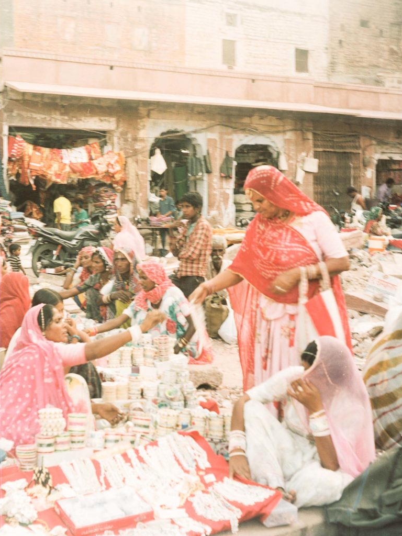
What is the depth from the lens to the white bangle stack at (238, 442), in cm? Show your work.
Opposite edges: (237, 429), (237, 455)
Real size across the line of sight ~ 11.8 cm
Apparent size = 455 - 429 = 26 px
Focal length ~ 630 px
Depth = focal length * real size / apparent size = 630 * 11.8 / 26 = 285.9 cm
